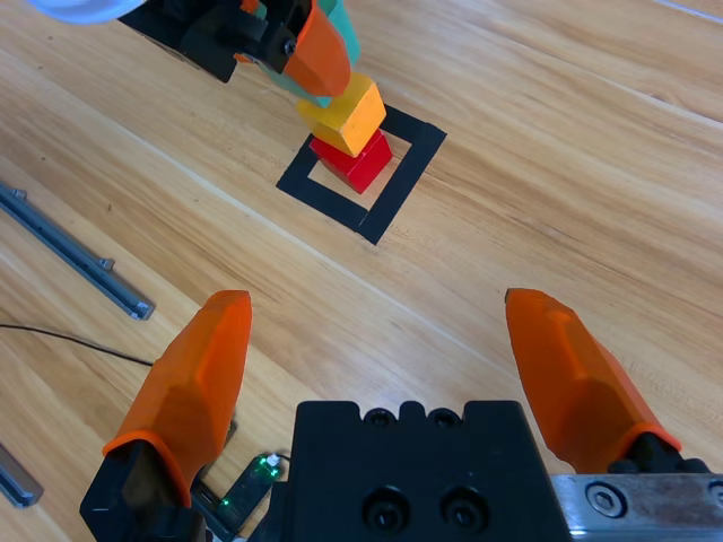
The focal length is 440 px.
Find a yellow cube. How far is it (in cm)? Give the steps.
Location: (345, 124)
Edge pixels: (315, 135), (382, 100)
Span in pixels = √((382 − 315)² + (135 − 100)²) = 76 px
True span ≈ 5.0 cm
Depth = focal length × true span / span in pixels = 440 × 5.0 / 76 = 28.9 cm
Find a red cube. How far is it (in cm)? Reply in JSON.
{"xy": [357, 172], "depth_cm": 32.1}
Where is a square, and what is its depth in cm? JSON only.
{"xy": [425, 138], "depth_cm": 34.4}
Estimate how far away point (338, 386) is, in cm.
33.1
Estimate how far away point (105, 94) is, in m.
0.431
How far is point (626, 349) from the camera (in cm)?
28.8
